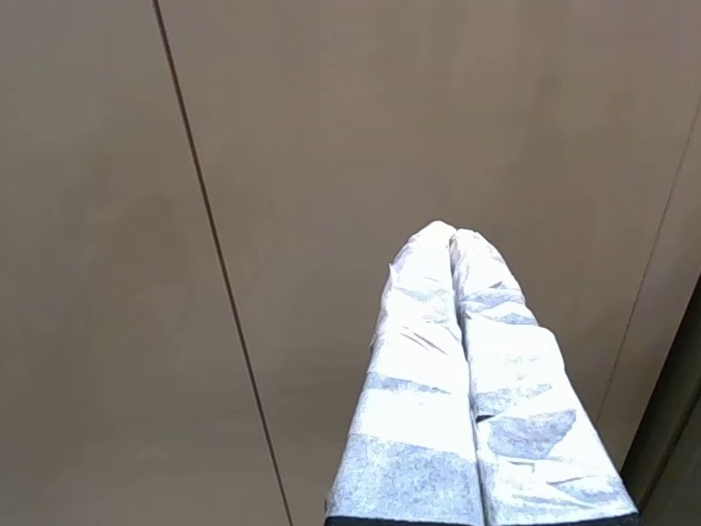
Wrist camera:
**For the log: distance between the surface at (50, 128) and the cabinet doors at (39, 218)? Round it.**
Close to 0.10m.

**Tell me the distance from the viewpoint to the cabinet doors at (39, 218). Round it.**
Looks like 0.59m.

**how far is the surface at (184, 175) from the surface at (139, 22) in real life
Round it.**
It comes to 0.14m.

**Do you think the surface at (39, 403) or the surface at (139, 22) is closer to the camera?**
It's the surface at (139, 22).

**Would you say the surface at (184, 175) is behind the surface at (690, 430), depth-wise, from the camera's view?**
no

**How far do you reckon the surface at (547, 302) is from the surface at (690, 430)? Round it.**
0.29m or so.

